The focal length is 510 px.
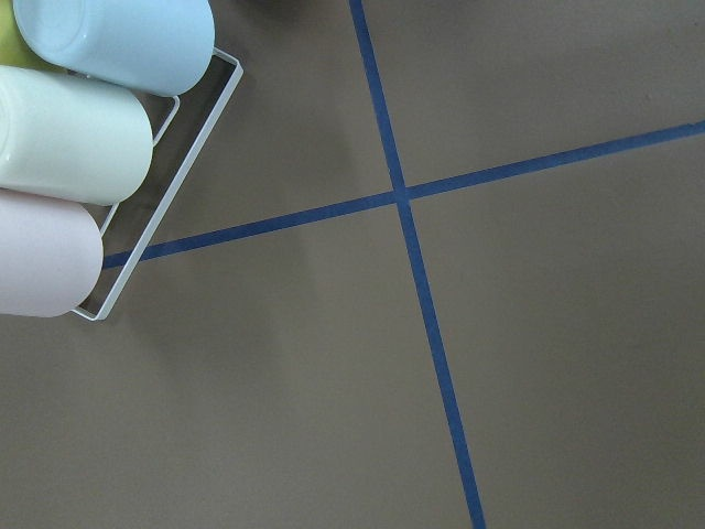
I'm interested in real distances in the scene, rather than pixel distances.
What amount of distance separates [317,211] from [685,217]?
28.5cm

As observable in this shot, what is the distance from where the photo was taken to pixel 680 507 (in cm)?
38.1

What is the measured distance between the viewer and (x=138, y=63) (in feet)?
0.941

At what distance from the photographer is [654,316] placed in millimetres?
390

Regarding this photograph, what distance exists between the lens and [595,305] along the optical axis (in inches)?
15.41

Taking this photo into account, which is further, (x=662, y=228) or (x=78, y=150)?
(x=662, y=228)

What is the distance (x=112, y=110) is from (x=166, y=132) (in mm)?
115

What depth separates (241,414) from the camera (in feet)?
1.295

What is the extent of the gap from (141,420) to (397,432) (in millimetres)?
198

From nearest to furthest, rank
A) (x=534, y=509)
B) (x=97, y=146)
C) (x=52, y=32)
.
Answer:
1. (x=52, y=32)
2. (x=97, y=146)
3. (x=534, y=509)

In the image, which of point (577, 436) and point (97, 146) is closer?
point (97, 146)

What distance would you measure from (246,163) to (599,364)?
0.314 metres

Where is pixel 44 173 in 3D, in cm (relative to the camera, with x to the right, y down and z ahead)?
(-16.1, -4.9, 26.6)

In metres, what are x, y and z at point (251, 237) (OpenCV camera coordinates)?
(-0.079, -0.023, 0.402)

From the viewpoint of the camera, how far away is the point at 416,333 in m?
0.394

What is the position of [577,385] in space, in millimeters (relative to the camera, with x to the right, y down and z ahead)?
(171, 90, 389)

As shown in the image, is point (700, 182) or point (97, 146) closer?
point (97, 146)

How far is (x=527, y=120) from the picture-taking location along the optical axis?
0.401m

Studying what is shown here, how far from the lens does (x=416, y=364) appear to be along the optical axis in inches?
15.47

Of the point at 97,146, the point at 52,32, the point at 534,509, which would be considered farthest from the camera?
the point at 534,509

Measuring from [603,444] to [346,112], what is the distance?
322 millimetres

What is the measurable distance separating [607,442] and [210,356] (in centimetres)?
30.9

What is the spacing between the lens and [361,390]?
39.3cm
